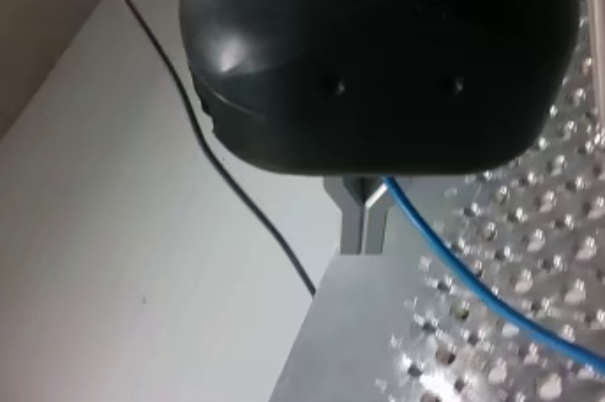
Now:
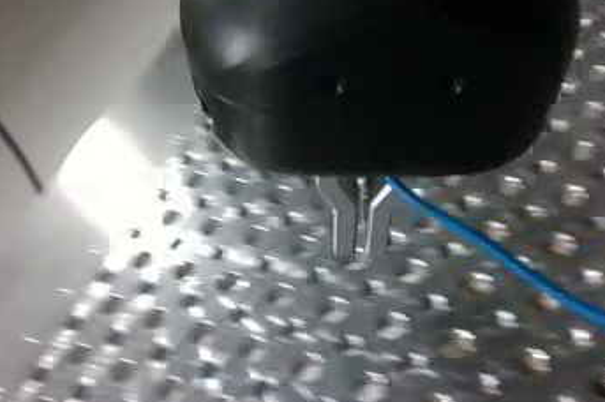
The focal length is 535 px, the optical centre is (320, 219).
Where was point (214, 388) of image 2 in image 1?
out of view
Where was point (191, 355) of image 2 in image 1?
out of view
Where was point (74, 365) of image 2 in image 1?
out of view
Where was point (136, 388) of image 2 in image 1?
out of view
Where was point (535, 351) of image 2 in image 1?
out of view
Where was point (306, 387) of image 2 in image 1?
out of view
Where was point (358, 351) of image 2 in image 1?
out of view
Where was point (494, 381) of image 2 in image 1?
out of view
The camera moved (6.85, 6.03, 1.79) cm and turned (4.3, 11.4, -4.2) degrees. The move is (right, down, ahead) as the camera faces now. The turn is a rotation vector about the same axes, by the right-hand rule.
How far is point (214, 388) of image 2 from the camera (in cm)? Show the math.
Match in image 1: out of view, so can't triangulate
Depth by eye ≈ 17.0 cm
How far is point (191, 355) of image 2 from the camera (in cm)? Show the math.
Match in image 1: out of view, so can't triangulate
Depth by eye ≈ 17.9 cm
